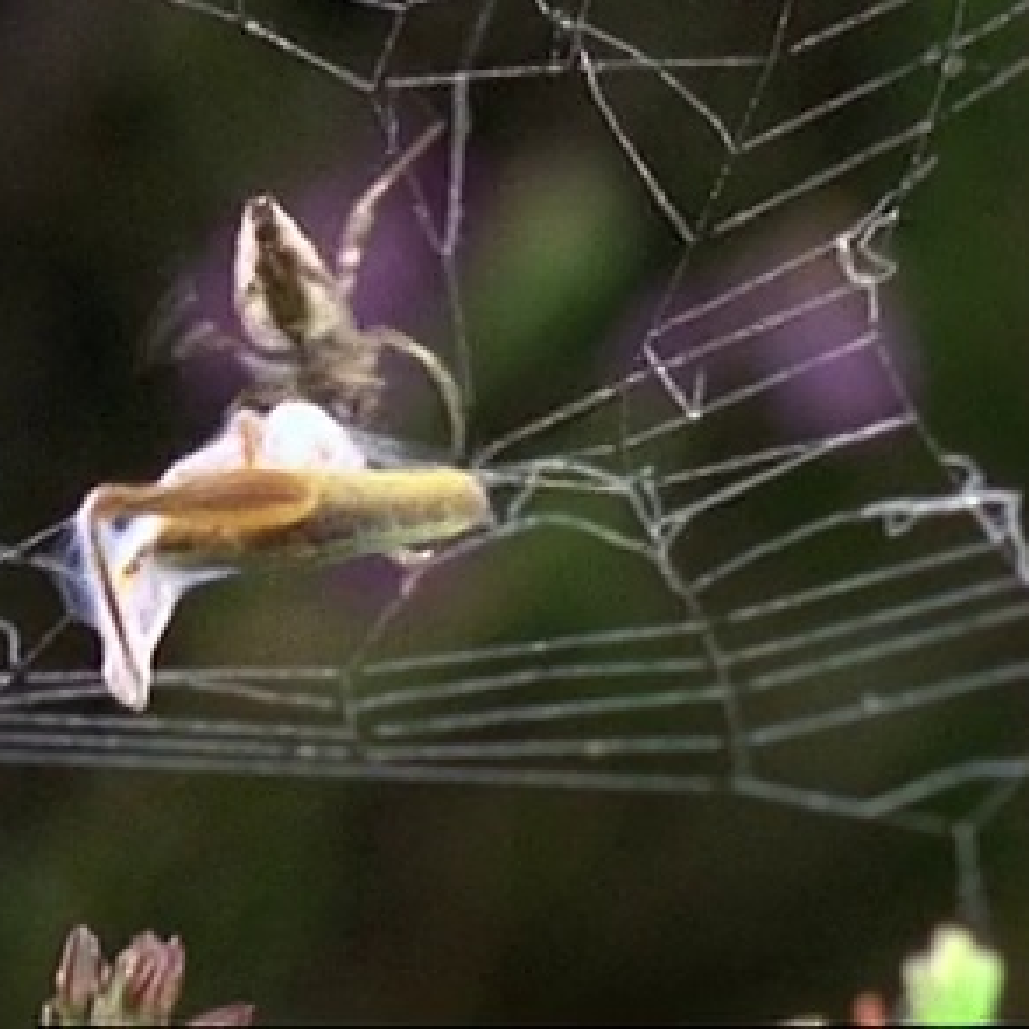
Q1. Give me a length estimate for the yellow-green insect body at column 246, row 526.
A1. 1.5 cm

Q2. For my lab report, what is the width of the yellow-green insect body at column 246, row 526?
A2. 0.5 cm

Q3. how far away is the yellow-green insect body at column 246, row 526 from the camera in this shot
A3. 14.9 cm

